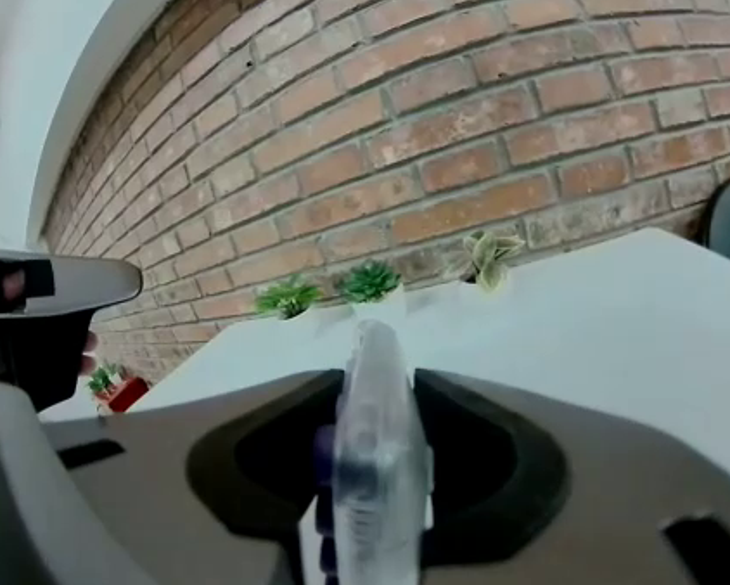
The camera is separated from the spot at [391, 132] by twelve inches.
The z-distance from the camera to the spot at [523, 198] is eleven inches.
Of the spot at [445, 192] and the spot at [578, 357], the camera is farther from the spot at [445, 192].
The camera sees the spot at [589, 59] at a depth of seven inches.
Relative to the camera, the spot at [284, 23] sits at a depth of ten inches.
Taking depth into account, the spot at [350, 135] and the spot at [284, 23] are nine inches apart.
A straight line from the spot at [589, 59] to the spot at [578, 357] would be fourteen inches long.
